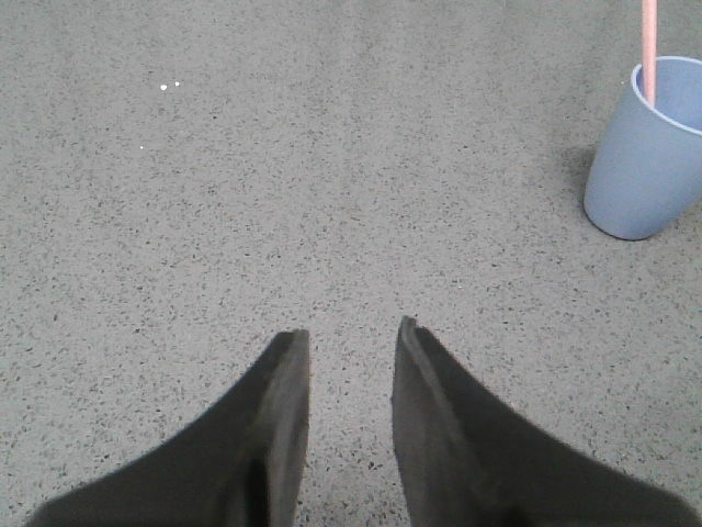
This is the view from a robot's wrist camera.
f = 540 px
Say whether the spot at pixel (269,484) is located less than 20 cm from the camera that shot this. Return a boolean.
=> true
Compute the depth difference, the spot at pixel (456,148) minus the spot at pixel (614,153).
=> 9.2 cm
What is the direct line distance between the spot at pixel (602,226) and the spot at pixel (614,153)?
=> 6.1 cm
How far apart, point to point, are the spot at pixel (329,161) and the spot at pixel (269,484)?
=> 35.0 cm
Given the spot at pixel (451,495) and the spot at pixel (329,161), return the one farther from the camera.
=> the spot at pixel (329,161)
How much extra distance from the camera does the spot at pixel (602,226) have compared with the spot at pixel (196,437)?
=> 30.7 cm
